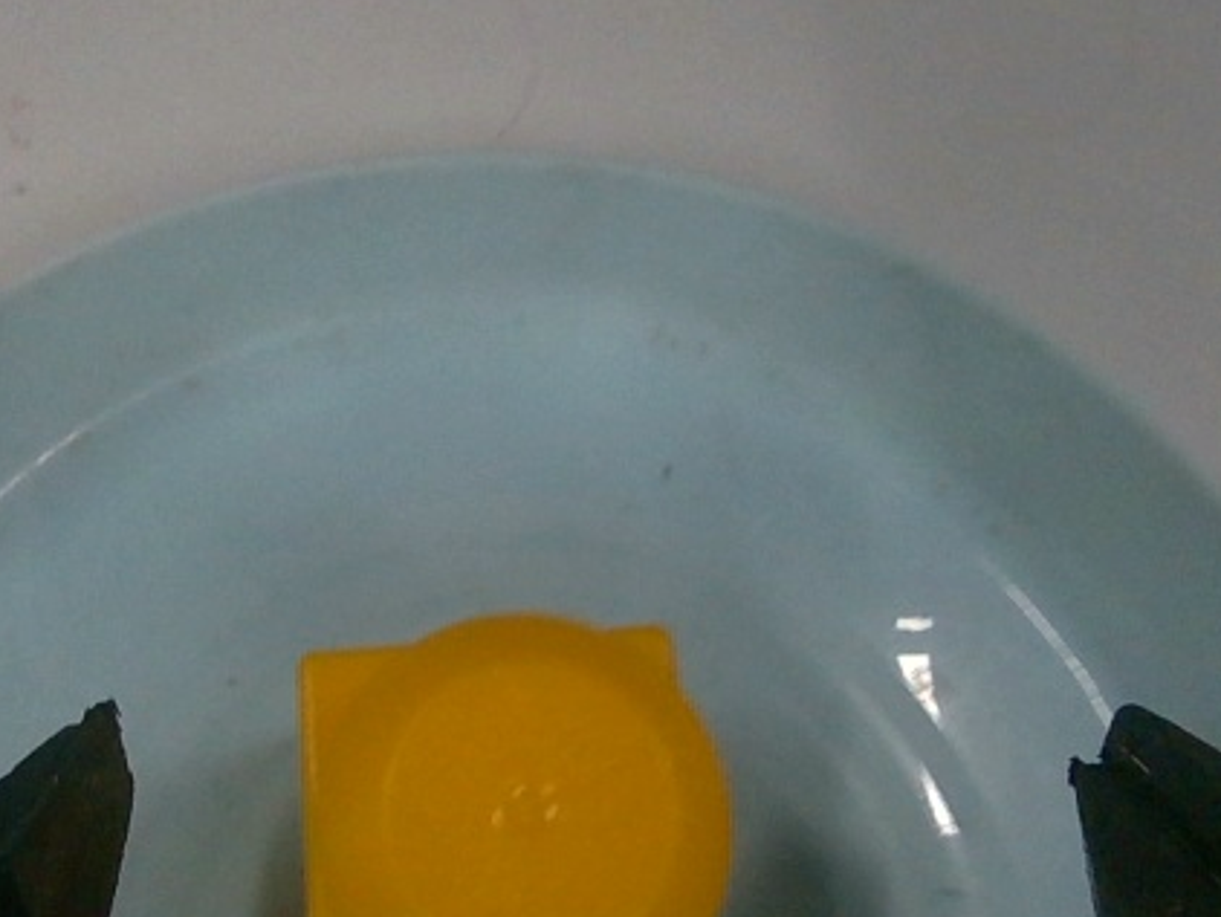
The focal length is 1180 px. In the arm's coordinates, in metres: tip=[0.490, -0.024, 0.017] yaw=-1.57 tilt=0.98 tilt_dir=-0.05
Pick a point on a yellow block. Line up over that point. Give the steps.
Yellow block: at (519, 901)
Spot straight below the gripper: (602, 777)
Gap right in the picture ~ -0.009 m
Gap up in the picture ~ -0.013 m
Picture right, in the arm's axes = (cos(yaw), sin(yaw)) = (cos(-1.57), sin(-1.57)) = (0.001, -1.000)
Picture up, in the arm's axes = (-sin(yaw), cos(yaw)) = (1.000, 0.001)
Move = gap right * picture right + gap up * picture up = -0.009 * (0.001, -1.000) + (-0.013) * (1.000, 0.001) = (-0.013, 0.009) m
Goal = tip + move = (0.490, -0.024) + (-0.013, 0.009) = (0.477, -0.015) m
Length of the move = sqrt((-0.013)**2 + 0.009**2) = 0.016 m
Lined up before moving (within 0.02 m)? 0.016 < 0.02, so yes
